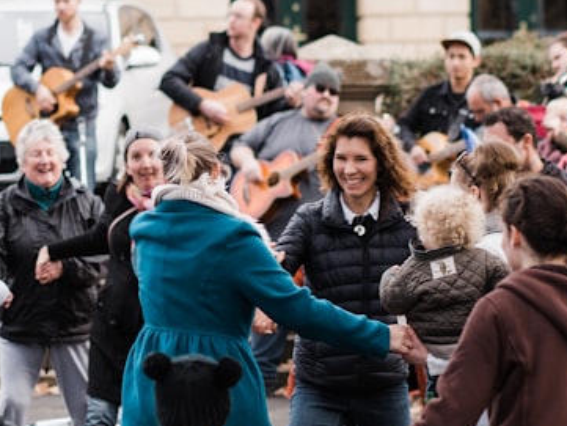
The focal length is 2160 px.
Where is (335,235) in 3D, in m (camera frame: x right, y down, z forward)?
(0.20, 0.09, 8.45)

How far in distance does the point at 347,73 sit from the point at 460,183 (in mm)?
9449

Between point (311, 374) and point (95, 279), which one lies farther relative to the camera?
point (95, 279)

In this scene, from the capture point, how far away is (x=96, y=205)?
10.6m

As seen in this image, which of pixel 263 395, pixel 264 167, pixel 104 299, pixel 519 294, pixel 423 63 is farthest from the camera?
pixel 423 63

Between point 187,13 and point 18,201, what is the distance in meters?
20.4

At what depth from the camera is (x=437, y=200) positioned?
299 inches

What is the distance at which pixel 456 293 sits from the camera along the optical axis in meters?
7.54

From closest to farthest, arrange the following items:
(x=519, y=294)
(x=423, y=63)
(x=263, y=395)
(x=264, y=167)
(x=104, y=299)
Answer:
(x=519, y=294), (x=263, y=395), (x=104, y=299), (x=264, y=167), (x=423, y=63)

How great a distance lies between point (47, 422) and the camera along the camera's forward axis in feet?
43.5

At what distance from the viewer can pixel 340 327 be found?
7.14 meters

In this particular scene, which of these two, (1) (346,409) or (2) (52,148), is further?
(2) (52,148)

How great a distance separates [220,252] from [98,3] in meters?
13.3

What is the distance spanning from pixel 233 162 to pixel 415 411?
6.86 feet

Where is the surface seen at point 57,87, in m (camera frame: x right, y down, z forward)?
(-1.74, -0.97, 16.67)

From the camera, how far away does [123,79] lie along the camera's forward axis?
18.6 m

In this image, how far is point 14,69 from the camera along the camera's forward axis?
54.8 ft

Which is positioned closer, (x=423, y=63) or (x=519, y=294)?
(x=519, y=294)

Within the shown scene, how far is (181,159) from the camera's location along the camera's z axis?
7.26m

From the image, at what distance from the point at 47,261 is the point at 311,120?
3666 millimetres

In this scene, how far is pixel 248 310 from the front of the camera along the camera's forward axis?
730 centimetres

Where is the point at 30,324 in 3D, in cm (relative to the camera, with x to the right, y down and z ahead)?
(-122, 54, 1040)

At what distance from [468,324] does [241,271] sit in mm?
1442
